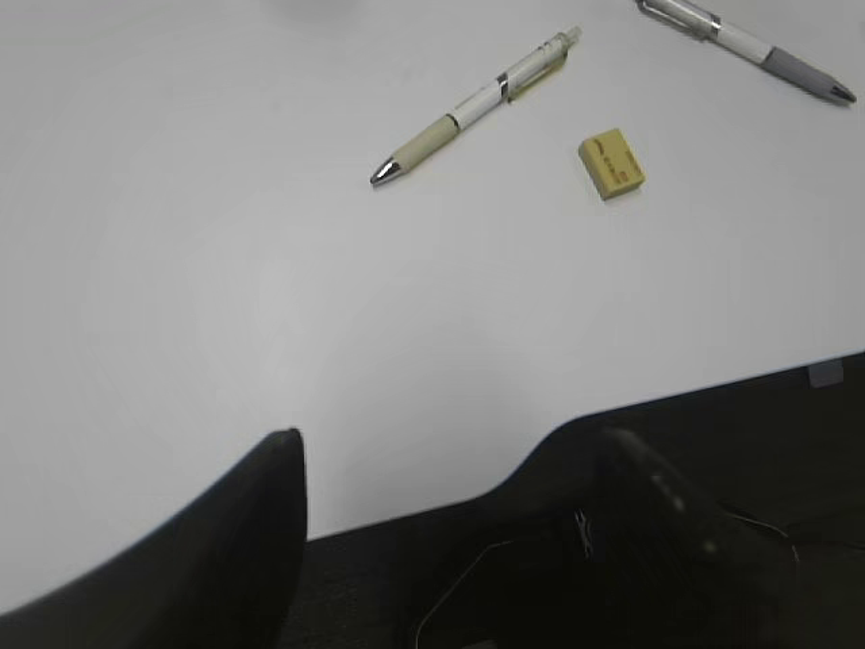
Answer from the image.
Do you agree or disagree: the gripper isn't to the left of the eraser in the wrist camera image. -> Disagree.
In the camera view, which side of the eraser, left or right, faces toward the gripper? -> Left.
